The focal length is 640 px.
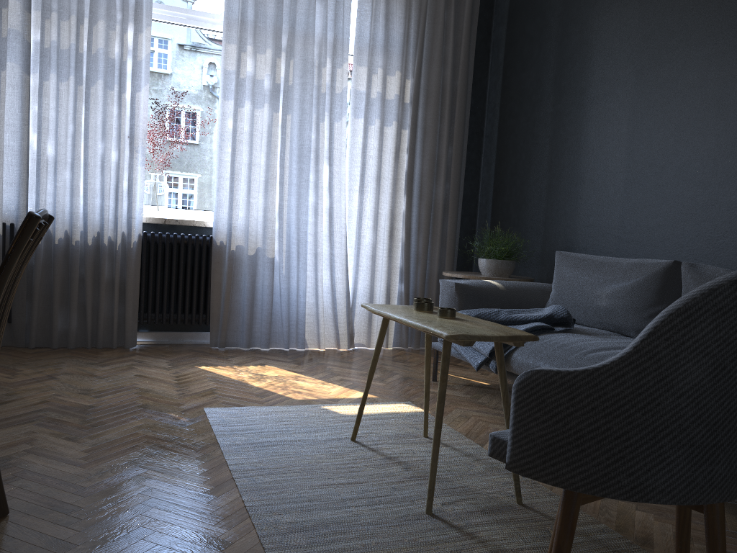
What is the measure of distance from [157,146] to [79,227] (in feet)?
2.33

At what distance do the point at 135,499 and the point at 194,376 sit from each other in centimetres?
159

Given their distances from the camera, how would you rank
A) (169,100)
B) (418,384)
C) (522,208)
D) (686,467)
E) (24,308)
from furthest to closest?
1. (522,208)
2. (169,100)
3. (24,308)
4. (418,384)
5. (686,467)

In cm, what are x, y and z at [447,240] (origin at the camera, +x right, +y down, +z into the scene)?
(59, -34, 475)

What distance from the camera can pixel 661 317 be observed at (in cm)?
114

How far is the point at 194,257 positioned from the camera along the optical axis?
13.7 feet

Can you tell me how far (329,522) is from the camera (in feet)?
5.84

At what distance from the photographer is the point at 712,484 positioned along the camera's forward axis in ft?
3.84

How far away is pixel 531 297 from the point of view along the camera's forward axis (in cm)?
366

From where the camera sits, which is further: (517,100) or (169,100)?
(517,100)

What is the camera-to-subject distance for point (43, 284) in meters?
3.85

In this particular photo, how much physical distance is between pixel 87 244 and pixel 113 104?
2.82 feet

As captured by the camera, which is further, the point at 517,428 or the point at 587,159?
the point at 587,159

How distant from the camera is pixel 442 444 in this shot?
2532 millimetres

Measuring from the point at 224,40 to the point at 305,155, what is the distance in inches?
34.6

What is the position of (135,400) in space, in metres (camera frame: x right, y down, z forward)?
(-1.05, 0.51, 2.87)

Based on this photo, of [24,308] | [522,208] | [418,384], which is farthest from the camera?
[522,208]

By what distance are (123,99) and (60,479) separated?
2.61 meters

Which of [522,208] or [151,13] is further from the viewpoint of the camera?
[522,208]

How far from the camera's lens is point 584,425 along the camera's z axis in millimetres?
1177

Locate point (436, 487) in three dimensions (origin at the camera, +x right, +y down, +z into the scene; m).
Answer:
(0.22, 0.66, 2.09)

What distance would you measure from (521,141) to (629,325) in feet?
6.45

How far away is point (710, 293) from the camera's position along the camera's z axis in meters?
1.11
